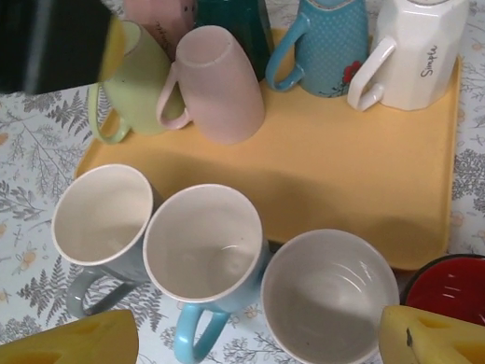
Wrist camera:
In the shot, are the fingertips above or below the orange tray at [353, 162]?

Below.

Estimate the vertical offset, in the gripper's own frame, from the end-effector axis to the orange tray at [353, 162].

Down 60 millimetres.

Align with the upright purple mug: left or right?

Right.

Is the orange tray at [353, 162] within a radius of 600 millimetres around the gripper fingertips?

Yep.

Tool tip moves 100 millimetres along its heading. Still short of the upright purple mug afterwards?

Yep.

